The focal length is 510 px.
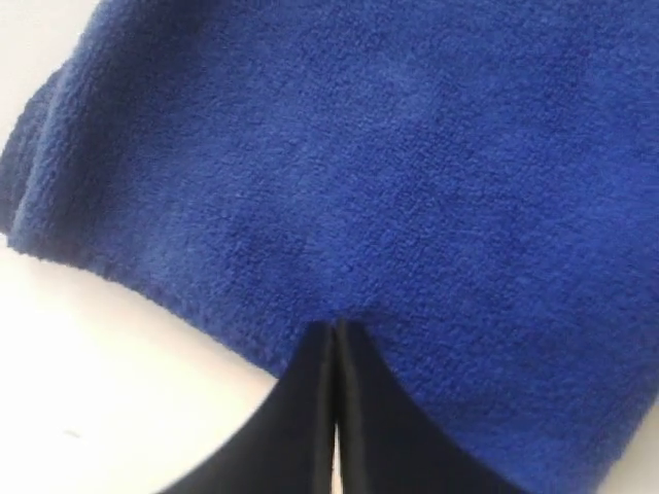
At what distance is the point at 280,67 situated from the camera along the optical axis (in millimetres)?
140

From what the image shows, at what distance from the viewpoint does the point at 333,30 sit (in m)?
0.137

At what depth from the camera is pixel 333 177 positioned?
129mm

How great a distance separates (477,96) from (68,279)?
134 mm

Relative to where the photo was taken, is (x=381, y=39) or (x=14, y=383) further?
(x=14, y=383)

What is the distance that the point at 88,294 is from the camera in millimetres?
160

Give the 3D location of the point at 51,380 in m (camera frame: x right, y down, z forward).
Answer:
(-0.086, 0.049, 0.160)

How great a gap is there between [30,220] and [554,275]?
13.1cm

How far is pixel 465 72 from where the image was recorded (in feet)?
0.430

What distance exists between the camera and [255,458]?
2.62 inches

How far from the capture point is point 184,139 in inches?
5.51

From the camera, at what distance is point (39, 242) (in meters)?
0.135

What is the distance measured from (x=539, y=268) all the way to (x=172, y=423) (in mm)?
113

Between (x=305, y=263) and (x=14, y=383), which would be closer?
(x=305, y=263)

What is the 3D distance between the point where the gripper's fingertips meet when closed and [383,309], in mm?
16

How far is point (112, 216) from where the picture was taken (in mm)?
139

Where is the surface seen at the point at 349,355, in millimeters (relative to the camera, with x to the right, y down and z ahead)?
(4, 25, 97)

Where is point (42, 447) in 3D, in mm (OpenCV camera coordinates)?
(-89, 70, 160)

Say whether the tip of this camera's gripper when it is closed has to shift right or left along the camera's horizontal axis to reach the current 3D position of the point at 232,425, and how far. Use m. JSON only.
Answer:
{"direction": "left", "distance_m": 0.030}

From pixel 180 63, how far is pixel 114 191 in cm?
4.0

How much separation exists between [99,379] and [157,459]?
0.030 metres

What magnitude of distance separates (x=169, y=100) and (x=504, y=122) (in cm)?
8.9

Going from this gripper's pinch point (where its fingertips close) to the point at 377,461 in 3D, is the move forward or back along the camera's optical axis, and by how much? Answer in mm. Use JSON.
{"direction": "back", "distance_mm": 54}

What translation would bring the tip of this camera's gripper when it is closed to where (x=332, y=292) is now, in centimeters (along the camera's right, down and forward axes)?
(-0.1, -1.5, 0.3)
